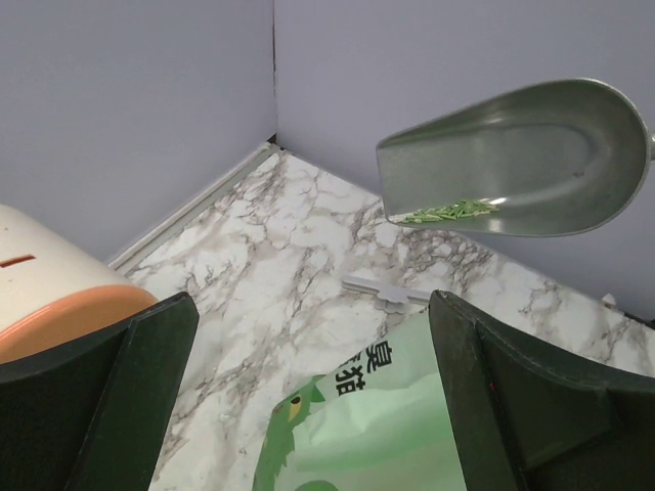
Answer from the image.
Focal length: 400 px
Going straight from the surface at (40, 427) to the surface at (368, 407) covers 23.1 centimeters.
A straight line from the surface at (519, 398) to the surface at (568, 227) would be 16.8 centimeters long.
The camera is separated from the surface at (40, 427) by 6.9 centimeters.
The vector from the surface at (360, 112) to the surface at (270, 98) has a length of 18.5 centimeters.
The photo places the surface at (368, 407) at a depth of 27.3 centimeters.
